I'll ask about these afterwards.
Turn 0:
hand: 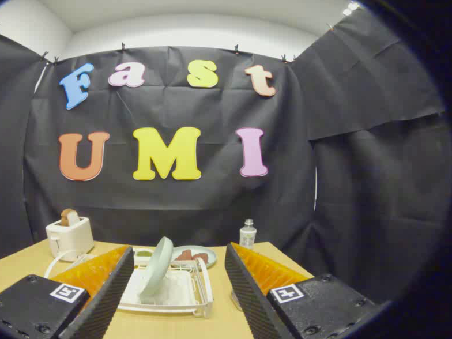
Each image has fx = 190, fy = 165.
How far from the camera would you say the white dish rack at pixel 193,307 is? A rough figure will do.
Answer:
It's roughly 11 in from the lens.
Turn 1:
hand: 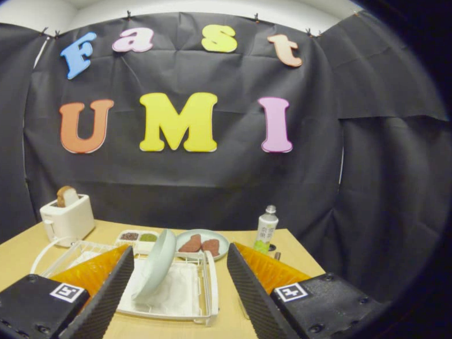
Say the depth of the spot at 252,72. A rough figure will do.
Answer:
Around 32 in.
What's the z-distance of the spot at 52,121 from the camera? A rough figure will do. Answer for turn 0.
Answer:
It's about 26 in away.
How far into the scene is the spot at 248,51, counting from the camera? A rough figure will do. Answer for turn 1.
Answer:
Close to 31 in.
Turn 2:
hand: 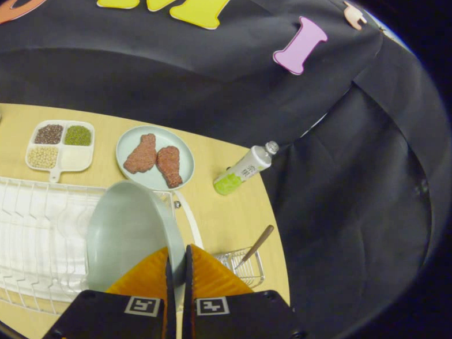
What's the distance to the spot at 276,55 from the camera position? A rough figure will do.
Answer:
Somewhere near 20 in.
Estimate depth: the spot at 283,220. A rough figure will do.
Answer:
It's roughly 39 in from the lens.
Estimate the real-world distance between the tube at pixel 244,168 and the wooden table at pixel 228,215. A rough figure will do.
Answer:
About 6 in apart.
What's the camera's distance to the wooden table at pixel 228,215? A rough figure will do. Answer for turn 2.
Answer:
The depth is 19 in.
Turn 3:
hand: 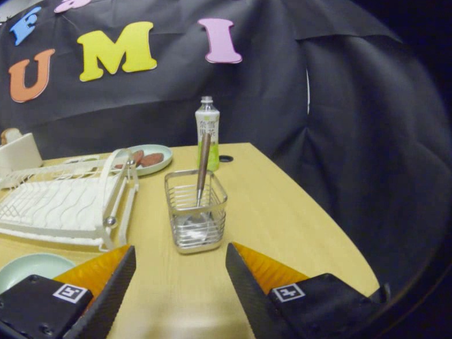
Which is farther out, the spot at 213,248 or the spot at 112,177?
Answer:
The spot at 112,177 is farther.
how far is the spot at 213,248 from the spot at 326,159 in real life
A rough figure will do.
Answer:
Straight line: 29 in.
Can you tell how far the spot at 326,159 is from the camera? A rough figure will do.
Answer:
Roughly 30 in.
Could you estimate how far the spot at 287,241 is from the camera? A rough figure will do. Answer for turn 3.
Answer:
It's roughly 10 in from the lens.
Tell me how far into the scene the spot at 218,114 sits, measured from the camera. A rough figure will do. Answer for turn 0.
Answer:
The spot at 218,114 sits about 39 in away.
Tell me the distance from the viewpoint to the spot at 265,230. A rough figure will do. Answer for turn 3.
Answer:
The camera is 11 in from the spot at 265,230.
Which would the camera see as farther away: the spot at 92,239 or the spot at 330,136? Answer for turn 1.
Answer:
I think the spot at 330,136.
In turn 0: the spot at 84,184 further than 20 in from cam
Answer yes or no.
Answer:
Yes.
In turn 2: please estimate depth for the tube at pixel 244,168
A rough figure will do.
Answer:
About 17 in.
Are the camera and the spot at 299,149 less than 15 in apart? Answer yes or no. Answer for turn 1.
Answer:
No.
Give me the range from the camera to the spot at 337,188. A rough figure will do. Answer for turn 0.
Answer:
It's roughly 34 in from the lens.
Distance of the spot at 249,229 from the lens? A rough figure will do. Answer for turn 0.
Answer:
Roughly 24 in from the viewpoint.
